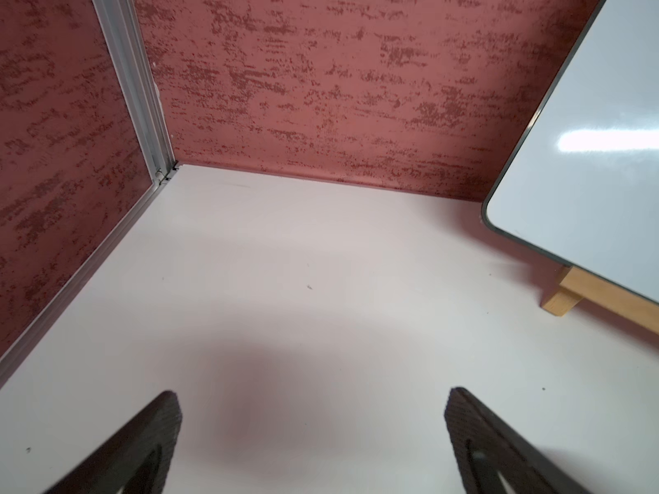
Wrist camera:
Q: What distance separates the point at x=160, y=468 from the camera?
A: 0.081 m
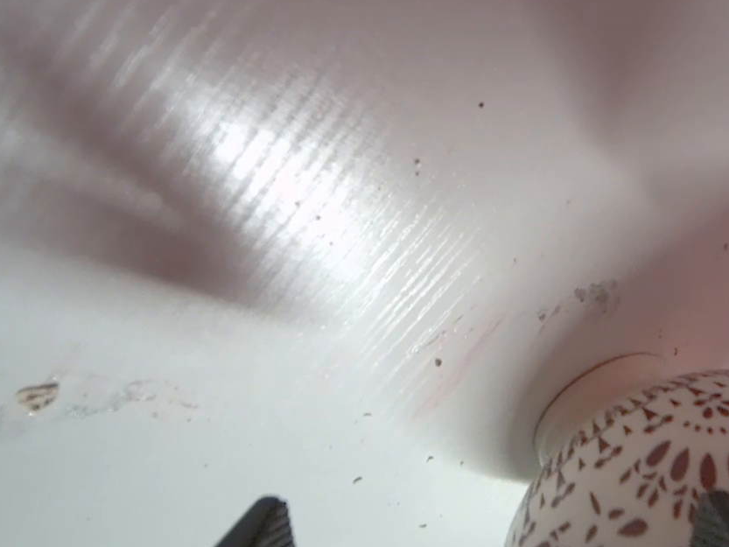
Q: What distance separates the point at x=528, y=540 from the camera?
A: 0.133 m
